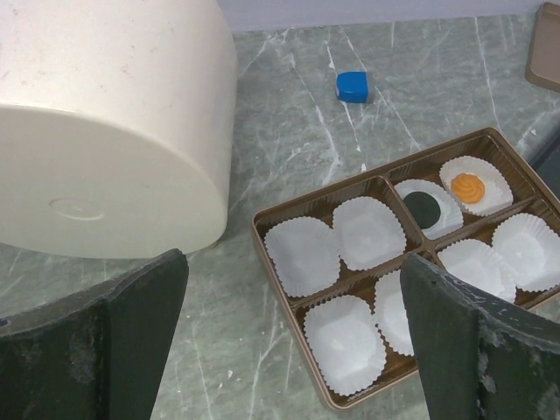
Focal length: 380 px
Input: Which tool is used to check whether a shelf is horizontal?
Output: A spirit level
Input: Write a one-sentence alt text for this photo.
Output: A robot gripper reaches over a marbled grey surface with a divided brown tray of white paper cups and a big pale rounded object.
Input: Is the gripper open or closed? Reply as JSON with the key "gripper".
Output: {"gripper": "open"}
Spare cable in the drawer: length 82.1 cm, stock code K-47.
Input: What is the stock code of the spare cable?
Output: The spare cable's stock code is K-47.
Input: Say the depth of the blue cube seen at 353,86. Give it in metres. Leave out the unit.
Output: 0.517
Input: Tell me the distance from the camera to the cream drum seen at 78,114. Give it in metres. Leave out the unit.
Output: 0.209
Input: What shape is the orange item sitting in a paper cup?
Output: Round, with a swirled top
